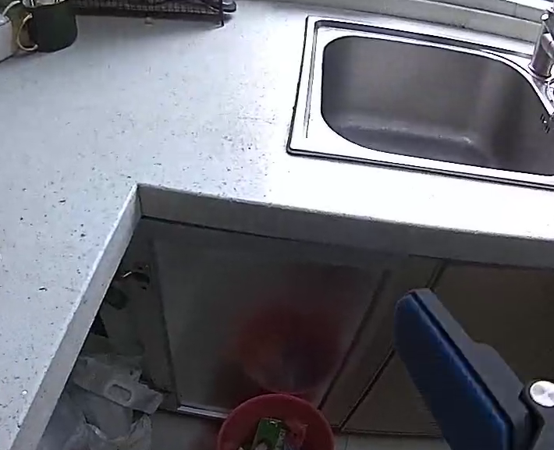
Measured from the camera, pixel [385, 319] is 64 cm away.
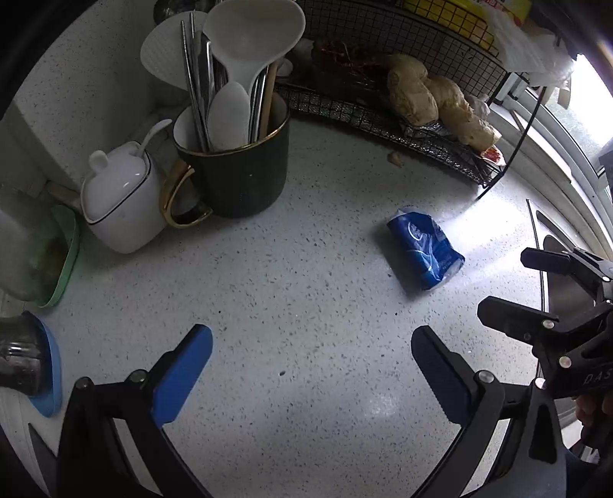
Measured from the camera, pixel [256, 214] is 23 cm away.
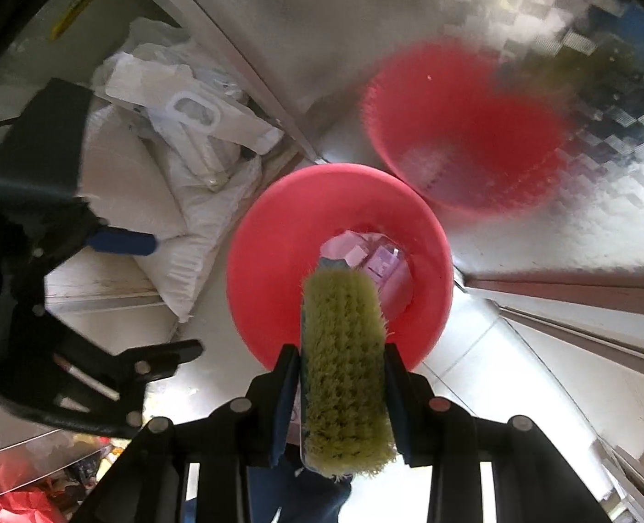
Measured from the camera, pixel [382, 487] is 41 cm away.
